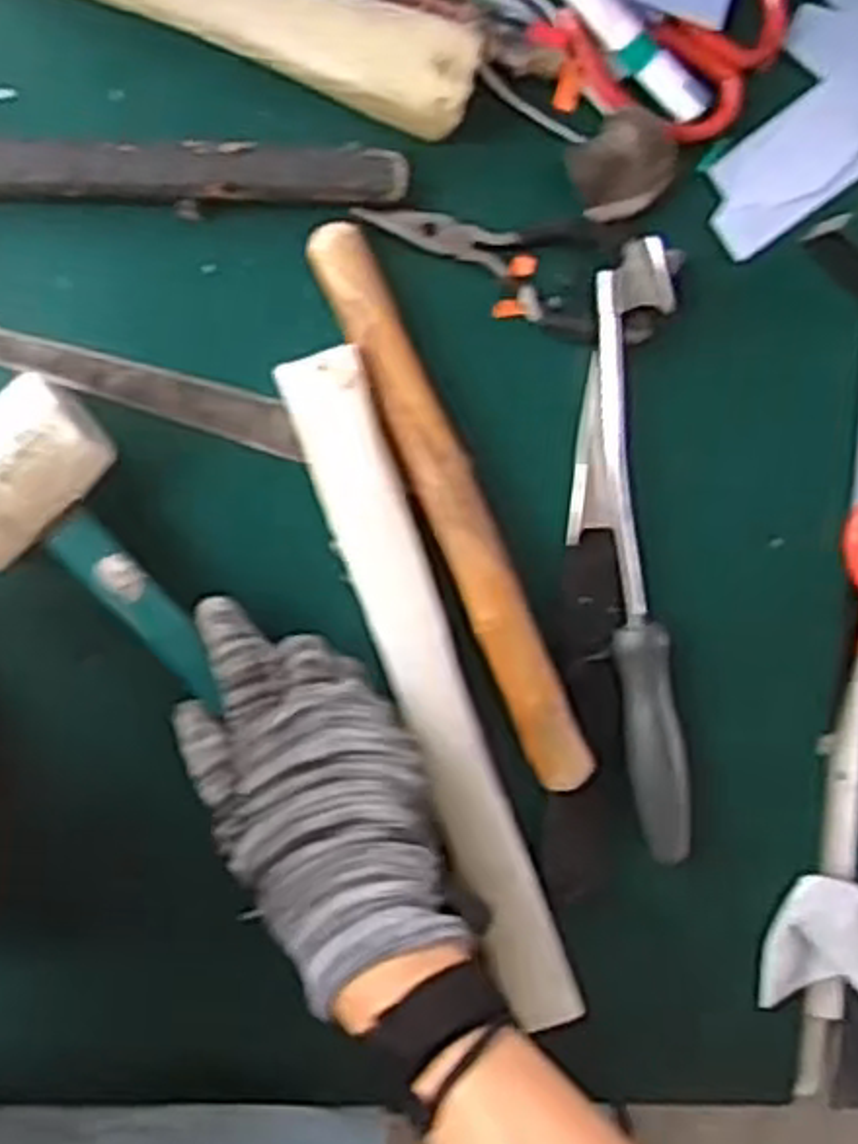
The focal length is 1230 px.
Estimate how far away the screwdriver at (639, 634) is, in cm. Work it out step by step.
Opposite edges: (598, 277), (684, 861)
Physical size across the view: about 25.1 cm
Size in pixels = sqrt((684 - 598)^2 + (861 - 277)^2) = 590 px
Depth = focal length * physical size / size in pixels = 1230 * 25.1 / 590 = 52.3 cm
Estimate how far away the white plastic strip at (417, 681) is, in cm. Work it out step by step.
Opposite edges: (312, 355), (547, 1028)
Physical size across the view: about 30.1 cm
Size in pixels = sqrt((547 - 312)^2 + (1028 - 355)^2) = 713 px
Depth = focal length * physical size / size in pixels = 1230 * 30.1 / 713 = 51.9 cm
